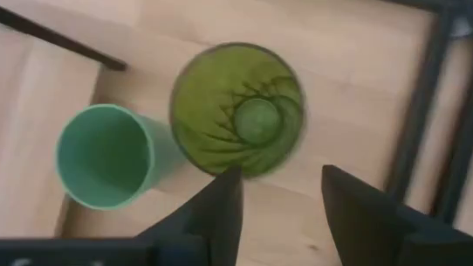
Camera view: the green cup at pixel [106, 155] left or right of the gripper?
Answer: left
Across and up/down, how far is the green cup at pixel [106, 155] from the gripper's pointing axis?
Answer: left by 16.5 cm / down by 6.4 cm
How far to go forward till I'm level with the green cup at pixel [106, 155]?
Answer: roughly 16.8 cm
